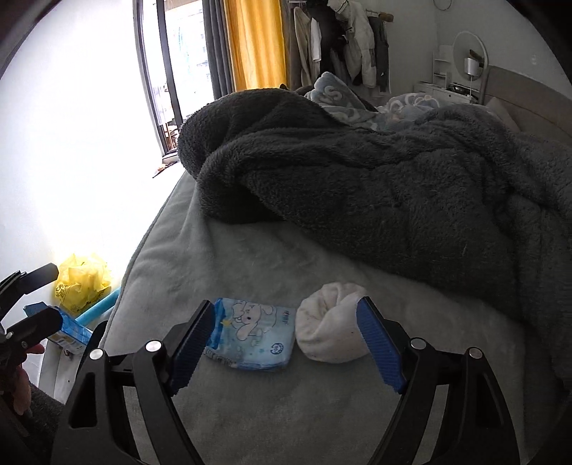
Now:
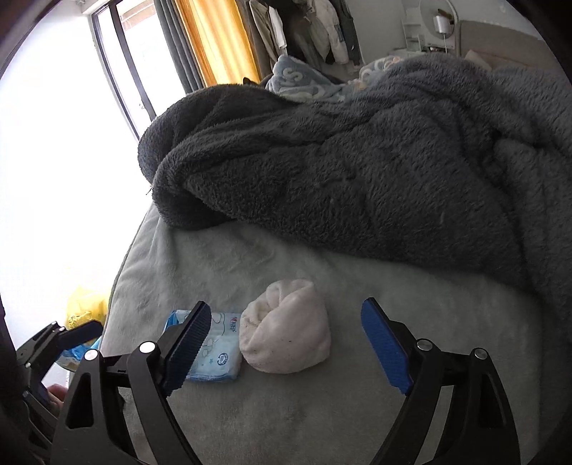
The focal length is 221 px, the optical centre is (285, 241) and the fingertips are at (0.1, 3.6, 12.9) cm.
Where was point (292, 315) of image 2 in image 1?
[354, 311]
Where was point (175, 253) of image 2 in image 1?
[212, 242]
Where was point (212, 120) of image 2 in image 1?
[272, 122]
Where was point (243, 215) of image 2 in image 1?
[300, 219]
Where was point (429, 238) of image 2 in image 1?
[451, 265]
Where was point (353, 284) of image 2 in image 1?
[384, 294]
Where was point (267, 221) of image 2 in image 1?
[321, 228]
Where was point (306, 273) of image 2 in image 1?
[346, 280]
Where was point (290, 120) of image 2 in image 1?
[344, 140]
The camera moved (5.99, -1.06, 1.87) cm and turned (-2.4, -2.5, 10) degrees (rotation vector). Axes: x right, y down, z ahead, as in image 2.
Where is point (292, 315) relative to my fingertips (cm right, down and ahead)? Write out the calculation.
Match in image 1: (354, 311)
Lens distortion: too large to triangulate
Depth ≈ 12.9 cm
Right of the camera ≈ 0.4 cm
Down from the camera ≈ 4.5 cm
From the fingertips = (right, down, depth) - fingertips = (0.4, 4.5, 12.9) - (0.1, 3.6, 12.9) = (0.3, 0.9, 0.0) cm
Would closing now pinch that exact spot? yes
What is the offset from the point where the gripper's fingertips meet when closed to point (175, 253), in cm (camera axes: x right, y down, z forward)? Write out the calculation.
Match in image 1: (212, 242)
Lens distortion: too large to triangulate
Depth ≈ 25.8 cm
Right of the camera ≈ -14.2 cm
Down from the camera ≈ 1.6 cm
From the fingertips = (right, down, depth) - fingertips = (-14.2, 1.6, 25.8) - (0.1, 3.6, 12.9) = (-14.3, -2.0, 12.9) cm
Would closing now pinch that exact spot? no
